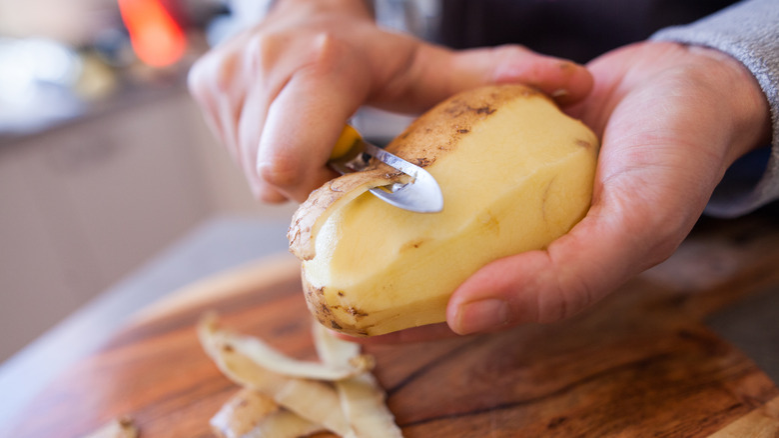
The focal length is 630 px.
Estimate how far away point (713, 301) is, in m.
0.31
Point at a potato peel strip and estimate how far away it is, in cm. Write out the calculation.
Position in the image: (290, 363)
Endpoints: (222, 341), (368, 369)
Size in the image = sqrt((368 - 222)^2 + (369 - 341)^2) = 149 px
Physical size ≈ 6.6 cm
Distance = focal length * physical size / size in the image = 630 * 6.6 / 149 = 27.9 cm
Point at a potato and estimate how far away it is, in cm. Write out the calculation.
Position in the image: (476, 223)
Endpoints: (306, 298), (581, 124)
Size in the image = sqrt((581 - 306)^2 + (298 - 124)^2) = 325 px
Physical size ≈ 10.9 cm
Distance = focal length * physical size / size in the image = 630 * 10.9 / 325 = 21.1 cm
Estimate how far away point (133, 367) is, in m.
0.33
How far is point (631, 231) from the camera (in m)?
0.20
